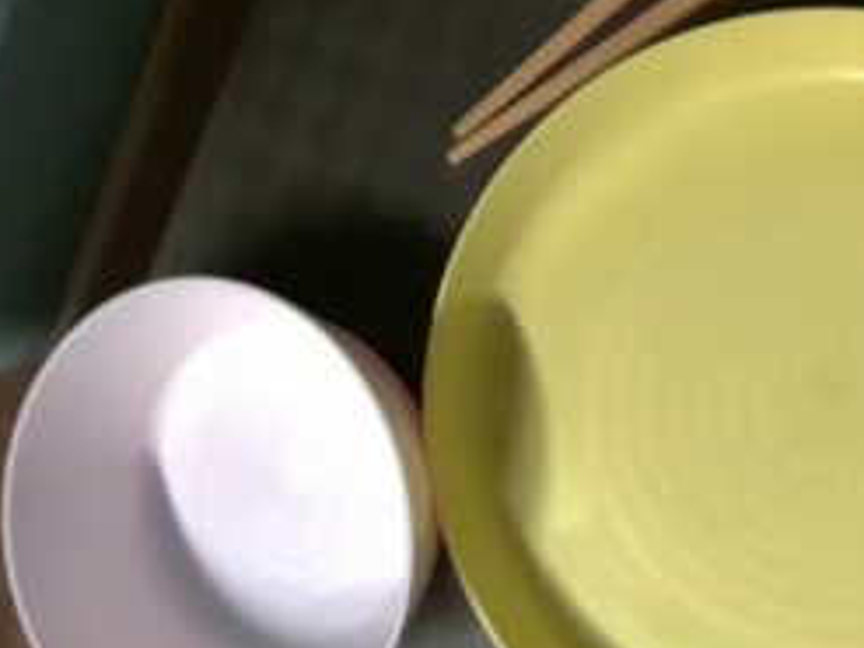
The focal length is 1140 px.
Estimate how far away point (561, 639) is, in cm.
27.9
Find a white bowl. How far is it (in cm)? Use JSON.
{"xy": [222, 506], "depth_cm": 32.5}
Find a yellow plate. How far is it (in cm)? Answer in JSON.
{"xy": [858, 299], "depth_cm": 26.8}
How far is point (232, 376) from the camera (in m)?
0.32
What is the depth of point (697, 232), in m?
0.28
